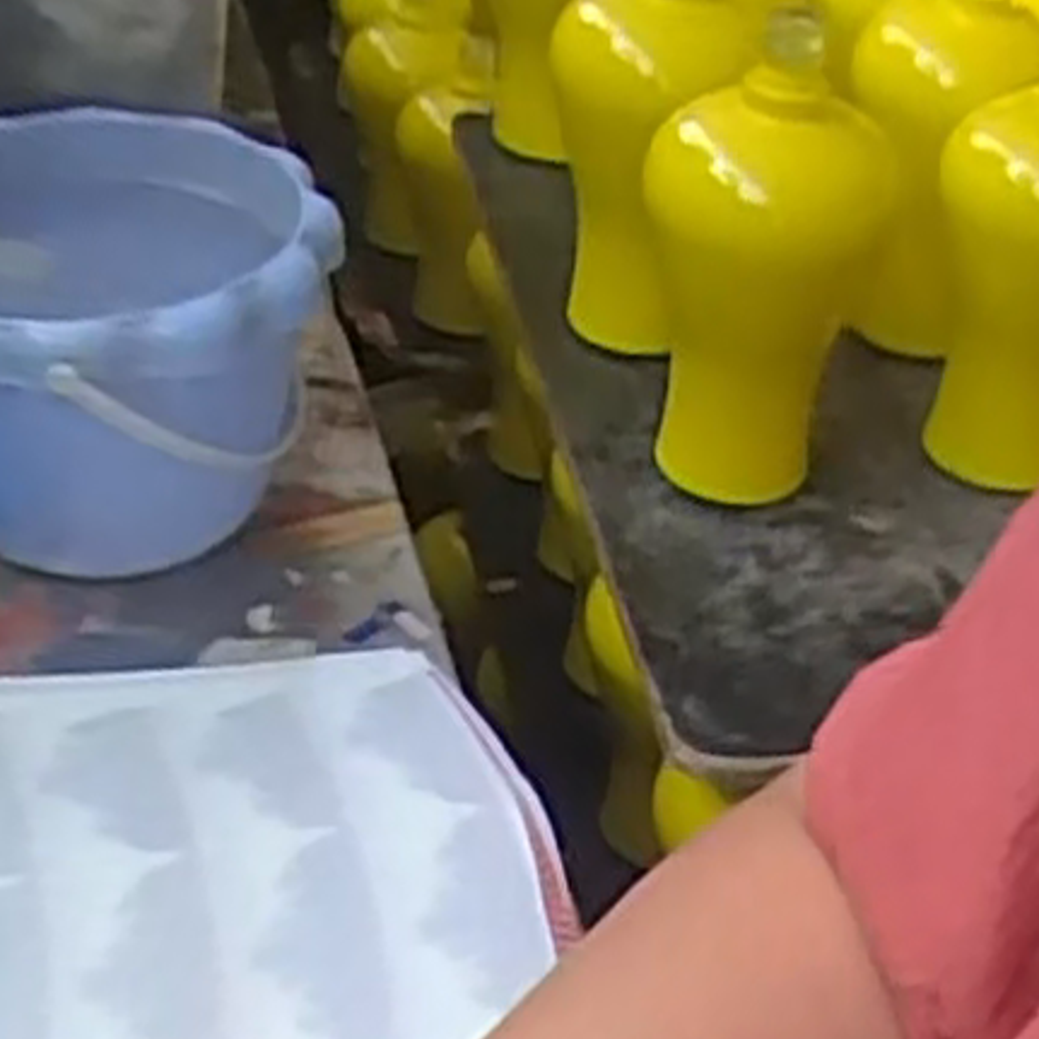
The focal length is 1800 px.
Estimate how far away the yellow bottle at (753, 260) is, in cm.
75.8
